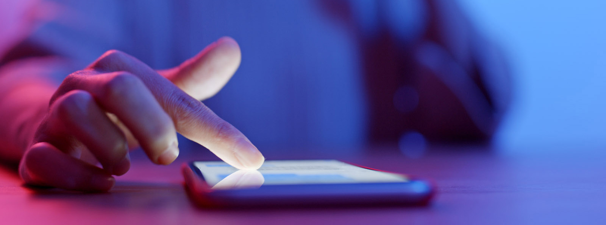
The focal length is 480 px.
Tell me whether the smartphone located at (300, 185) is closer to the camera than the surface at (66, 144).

yes

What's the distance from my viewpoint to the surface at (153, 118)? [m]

Approximately 0.284 m.

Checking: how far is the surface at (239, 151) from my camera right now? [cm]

Depth: 31.0 cm.

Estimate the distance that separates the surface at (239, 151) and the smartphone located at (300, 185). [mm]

Approximately 81 mm.

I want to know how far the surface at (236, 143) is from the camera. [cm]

About 31.2 cm.

